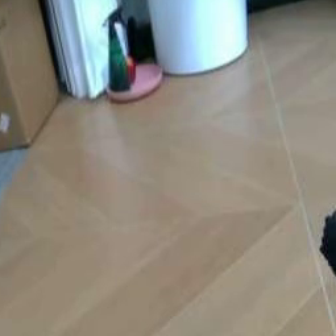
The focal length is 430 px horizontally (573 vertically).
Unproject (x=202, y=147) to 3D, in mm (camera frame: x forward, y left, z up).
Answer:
(1171, -89, 40)

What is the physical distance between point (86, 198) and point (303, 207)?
520 millimetres

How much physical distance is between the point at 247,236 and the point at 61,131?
0.811 m

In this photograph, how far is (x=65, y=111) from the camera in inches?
62.01

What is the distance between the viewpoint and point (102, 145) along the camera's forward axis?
1.296 meters

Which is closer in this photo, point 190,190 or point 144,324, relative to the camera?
point 144,324

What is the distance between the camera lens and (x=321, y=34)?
1.605 m

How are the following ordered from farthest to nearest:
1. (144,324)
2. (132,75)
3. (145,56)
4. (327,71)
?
(145,56)
(132,75)
(327,71)
(144,324)

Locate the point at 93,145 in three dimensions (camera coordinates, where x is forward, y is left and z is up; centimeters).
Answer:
(131.0, 23.2, 5.0)

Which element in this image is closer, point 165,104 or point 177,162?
point 177,162

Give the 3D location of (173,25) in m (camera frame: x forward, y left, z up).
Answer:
(1.537, -0.015, 0.368)

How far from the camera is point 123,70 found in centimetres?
151.7

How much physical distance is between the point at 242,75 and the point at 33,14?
0.743 m

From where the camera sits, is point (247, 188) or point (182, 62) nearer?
point (247, 188)

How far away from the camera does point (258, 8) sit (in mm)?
1997

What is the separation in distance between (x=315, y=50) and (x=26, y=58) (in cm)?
96.3

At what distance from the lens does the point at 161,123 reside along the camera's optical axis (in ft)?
4.356

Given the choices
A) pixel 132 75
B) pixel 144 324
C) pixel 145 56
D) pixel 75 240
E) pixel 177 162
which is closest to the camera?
pixel 144 324

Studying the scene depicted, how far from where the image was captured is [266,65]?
150.4cm

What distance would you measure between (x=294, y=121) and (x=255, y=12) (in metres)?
0.915

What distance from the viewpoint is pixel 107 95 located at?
1574 millimetres

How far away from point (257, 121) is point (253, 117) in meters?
0.027

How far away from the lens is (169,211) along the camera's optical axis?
975mm
